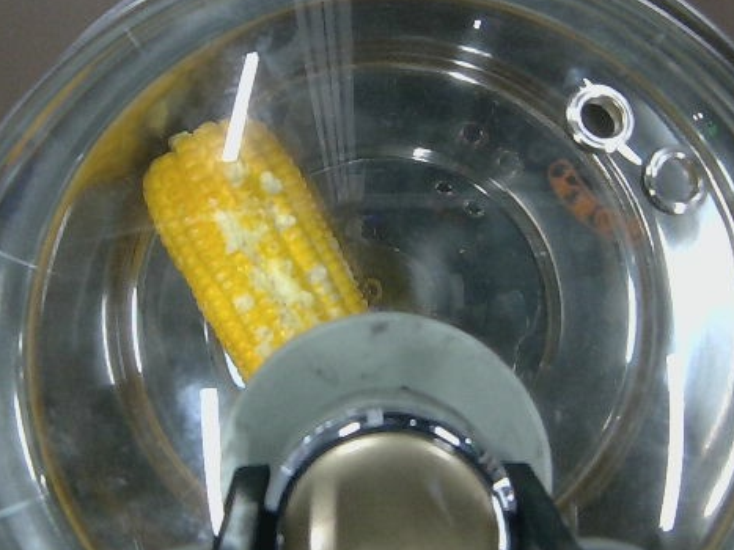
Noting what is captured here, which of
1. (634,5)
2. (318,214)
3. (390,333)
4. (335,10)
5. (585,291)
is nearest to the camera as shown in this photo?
(390,333)

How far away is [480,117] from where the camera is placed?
0.843ft

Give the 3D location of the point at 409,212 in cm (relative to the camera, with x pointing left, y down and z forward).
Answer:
(-1.6, -2.4, 28.4)

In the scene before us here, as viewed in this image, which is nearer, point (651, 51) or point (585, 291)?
point (651, 51)

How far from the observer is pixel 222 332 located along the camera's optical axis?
0.236 metres

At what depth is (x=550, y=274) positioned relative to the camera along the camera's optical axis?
0.927ft

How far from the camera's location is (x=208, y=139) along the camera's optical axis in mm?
223

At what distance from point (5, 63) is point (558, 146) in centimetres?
23.4

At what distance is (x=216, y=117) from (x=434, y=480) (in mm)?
139

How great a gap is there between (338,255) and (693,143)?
11.1 cm

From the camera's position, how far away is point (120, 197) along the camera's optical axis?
0.228m

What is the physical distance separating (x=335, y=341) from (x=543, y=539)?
5.6 cm

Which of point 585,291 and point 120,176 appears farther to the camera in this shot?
point 585,291

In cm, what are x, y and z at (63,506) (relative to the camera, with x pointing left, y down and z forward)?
(9.2, 7.0, 22.1)

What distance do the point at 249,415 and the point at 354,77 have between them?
0.128 meters

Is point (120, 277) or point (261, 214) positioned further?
point (120, 277)

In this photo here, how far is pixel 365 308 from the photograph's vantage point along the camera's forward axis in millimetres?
249

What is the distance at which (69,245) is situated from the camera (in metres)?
0.218

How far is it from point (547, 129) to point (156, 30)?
134 millimetres

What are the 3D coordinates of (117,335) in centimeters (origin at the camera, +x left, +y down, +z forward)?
(8.9, 2.2, 25.7)

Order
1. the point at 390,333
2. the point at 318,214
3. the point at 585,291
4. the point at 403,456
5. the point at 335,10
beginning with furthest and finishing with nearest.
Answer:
1. the point at 585,291
2. the point at 318,214
3. the point at 335,10
4. the point at 390,333
5. the point at 403,456

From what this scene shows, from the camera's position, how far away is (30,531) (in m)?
0.209

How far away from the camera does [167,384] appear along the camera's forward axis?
0.271 m
